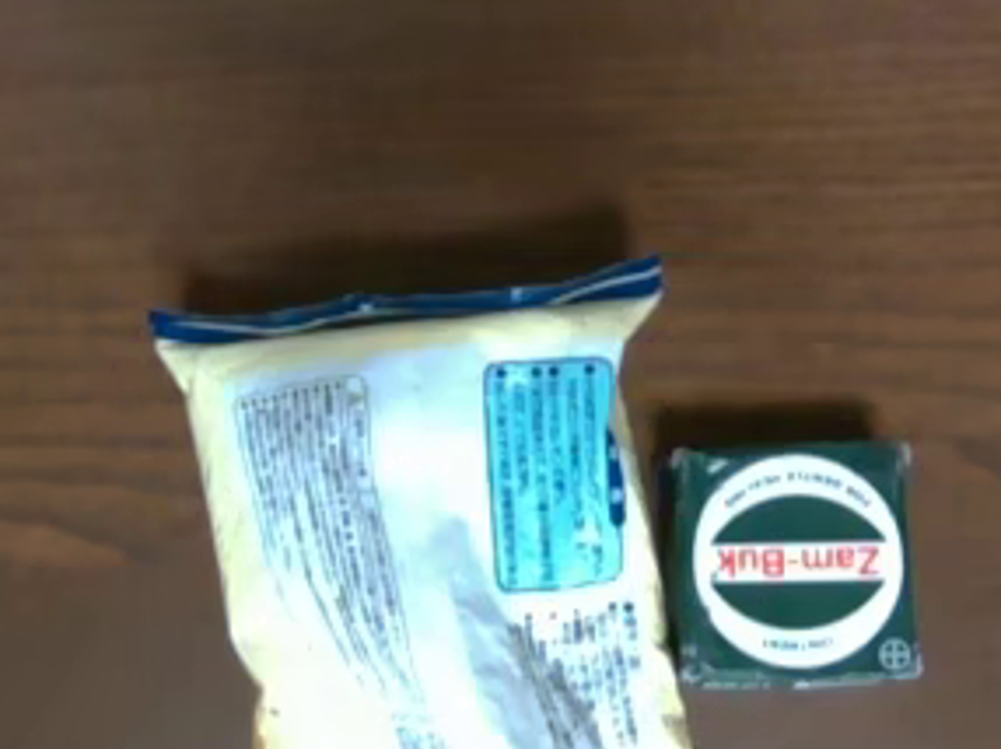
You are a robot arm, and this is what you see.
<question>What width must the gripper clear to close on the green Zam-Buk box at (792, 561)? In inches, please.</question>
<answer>2.4 in</answer>
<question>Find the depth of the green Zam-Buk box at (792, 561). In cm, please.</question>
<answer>29.7 cm</answer>
